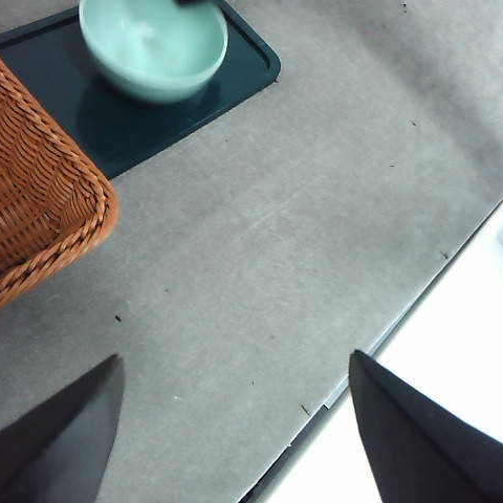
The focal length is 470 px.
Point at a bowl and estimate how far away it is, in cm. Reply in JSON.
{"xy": [154, 43], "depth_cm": 45.0}
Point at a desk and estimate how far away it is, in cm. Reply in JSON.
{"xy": [241, 232], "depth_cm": 41.5}
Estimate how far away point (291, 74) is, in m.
0.51
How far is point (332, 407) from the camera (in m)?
0.38
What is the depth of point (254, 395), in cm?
36.1
